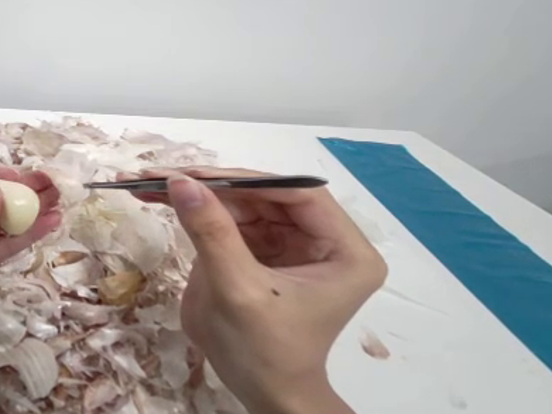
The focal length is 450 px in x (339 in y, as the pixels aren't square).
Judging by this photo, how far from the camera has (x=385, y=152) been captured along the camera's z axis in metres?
0.69

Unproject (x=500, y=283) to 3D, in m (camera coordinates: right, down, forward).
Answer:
(0.153, 0.067, 0.556)

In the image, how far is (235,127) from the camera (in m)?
0.59

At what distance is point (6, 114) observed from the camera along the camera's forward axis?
41.2 centimetres

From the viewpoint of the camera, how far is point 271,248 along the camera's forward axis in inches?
9.25

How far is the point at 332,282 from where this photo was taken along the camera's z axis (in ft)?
0.70

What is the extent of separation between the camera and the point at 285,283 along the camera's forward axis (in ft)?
0.68

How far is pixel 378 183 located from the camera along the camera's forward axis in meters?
0.62

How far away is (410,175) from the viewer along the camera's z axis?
67.0 cm

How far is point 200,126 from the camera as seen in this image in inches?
21.88
